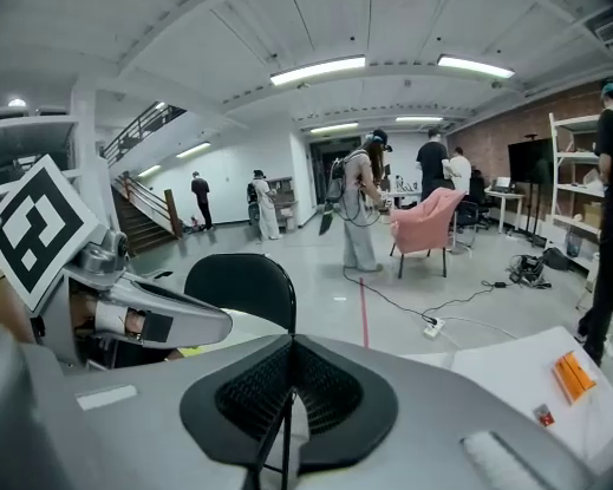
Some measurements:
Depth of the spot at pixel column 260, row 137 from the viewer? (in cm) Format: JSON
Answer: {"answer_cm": 391.4}
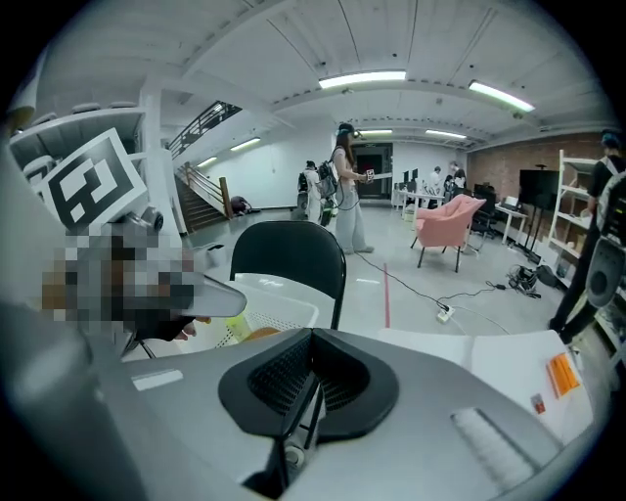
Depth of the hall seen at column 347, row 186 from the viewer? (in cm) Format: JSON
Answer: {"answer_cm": 163.9}
